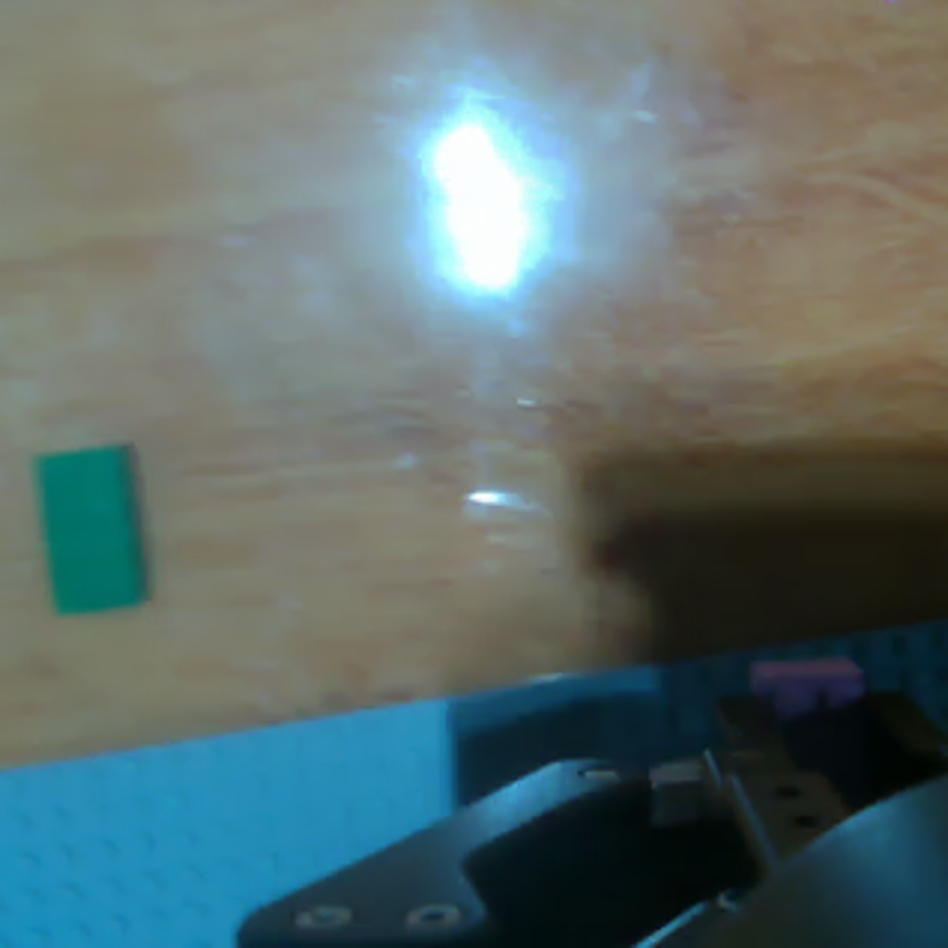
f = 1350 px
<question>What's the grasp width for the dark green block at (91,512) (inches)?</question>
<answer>0.7in</answer>
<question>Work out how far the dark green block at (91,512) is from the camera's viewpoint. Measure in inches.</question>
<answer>10.4in</answer>
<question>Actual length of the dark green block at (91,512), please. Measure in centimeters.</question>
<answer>3.1cm</answer>
